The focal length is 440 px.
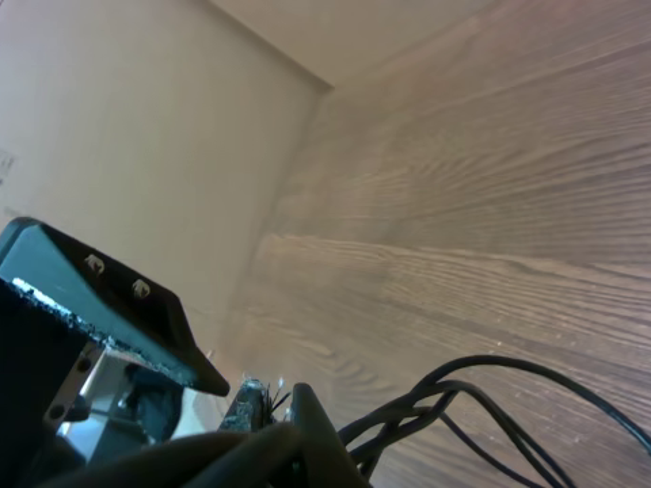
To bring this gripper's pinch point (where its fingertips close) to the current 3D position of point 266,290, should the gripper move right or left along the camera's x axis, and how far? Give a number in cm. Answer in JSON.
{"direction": "left", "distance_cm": 11.3}

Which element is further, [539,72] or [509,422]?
[539,72]

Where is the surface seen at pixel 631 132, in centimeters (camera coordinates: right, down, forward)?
(25.7, -9.5, 39.2)

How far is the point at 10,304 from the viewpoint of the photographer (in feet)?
0.433

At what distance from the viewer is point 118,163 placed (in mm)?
898

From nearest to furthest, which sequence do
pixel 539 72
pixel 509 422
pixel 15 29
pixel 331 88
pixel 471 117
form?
1. pixel 509 422
2. pixel 539 72
3. pixel 471 117
4. pixel 15 29
5. pixel 331 88

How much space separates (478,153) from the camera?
0.538m

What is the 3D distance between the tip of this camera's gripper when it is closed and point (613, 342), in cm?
32.4

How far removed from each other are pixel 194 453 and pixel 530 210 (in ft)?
1.454

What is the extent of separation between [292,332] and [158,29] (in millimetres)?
718

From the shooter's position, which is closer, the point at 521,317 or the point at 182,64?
the point at 521,317

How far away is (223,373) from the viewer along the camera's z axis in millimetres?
901

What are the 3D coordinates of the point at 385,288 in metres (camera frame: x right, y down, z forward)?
(0.076, 0.057, 0.577)

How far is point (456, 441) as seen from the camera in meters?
0.402

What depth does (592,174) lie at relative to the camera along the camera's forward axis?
0.405 metres

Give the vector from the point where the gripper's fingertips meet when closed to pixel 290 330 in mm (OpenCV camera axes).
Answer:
(-51, 110, 643)

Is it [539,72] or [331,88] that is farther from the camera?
[331,88]

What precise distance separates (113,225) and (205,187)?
216 millimetres

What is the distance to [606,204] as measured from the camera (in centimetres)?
38.2

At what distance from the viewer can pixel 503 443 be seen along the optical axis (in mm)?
368

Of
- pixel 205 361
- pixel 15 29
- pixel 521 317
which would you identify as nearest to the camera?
pixel 205 361

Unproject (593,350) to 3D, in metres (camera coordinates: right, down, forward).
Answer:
(0.197, 0.079, 0.343)

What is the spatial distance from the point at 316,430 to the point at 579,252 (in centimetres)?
37.8

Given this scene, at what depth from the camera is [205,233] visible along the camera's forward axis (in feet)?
3.233

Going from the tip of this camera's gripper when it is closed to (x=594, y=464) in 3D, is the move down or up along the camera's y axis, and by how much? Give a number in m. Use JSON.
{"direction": "down", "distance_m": 0.114}

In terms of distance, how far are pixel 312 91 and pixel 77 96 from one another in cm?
53.7

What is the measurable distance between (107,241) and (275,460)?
3.093 ft
